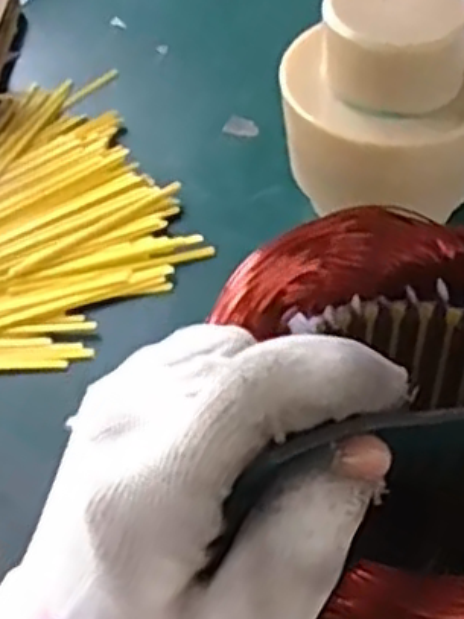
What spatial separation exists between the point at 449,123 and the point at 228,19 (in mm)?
261

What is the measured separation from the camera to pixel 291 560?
195 millimetres

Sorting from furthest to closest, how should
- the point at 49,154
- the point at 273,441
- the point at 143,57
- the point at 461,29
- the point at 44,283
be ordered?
the point at 143,57 → the point at 49,154 → the point at 44,283 → the point at 461,29 → the point at 273,441

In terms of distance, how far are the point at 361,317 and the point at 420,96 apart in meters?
0.18

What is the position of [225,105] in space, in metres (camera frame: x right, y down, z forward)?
(-0.003, -0.129, 0.605)

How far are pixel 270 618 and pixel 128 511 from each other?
0.128 feet

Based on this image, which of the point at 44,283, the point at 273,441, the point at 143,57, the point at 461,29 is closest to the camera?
the point at 273,441

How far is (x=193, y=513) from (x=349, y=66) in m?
0.31

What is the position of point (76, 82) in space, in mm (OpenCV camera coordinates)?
(-101, -148, 634)

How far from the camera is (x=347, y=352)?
0.19m

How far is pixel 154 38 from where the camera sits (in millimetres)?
660

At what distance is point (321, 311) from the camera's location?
0.30 meters

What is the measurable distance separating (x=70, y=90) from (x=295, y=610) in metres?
0.48

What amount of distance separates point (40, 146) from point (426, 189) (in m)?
0.24

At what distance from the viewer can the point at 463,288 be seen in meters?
0.30

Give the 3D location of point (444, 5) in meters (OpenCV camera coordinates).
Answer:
(0.101, -0.145, 0.443)

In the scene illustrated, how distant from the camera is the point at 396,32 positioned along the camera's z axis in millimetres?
445

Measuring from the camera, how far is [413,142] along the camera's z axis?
0.45 meters

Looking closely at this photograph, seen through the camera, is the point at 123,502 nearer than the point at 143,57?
Yes

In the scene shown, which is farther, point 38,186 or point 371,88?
point 38,186

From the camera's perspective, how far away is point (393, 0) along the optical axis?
1.473 ft

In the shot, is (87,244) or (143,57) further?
(143,57)

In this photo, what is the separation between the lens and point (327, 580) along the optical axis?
7.89 inches
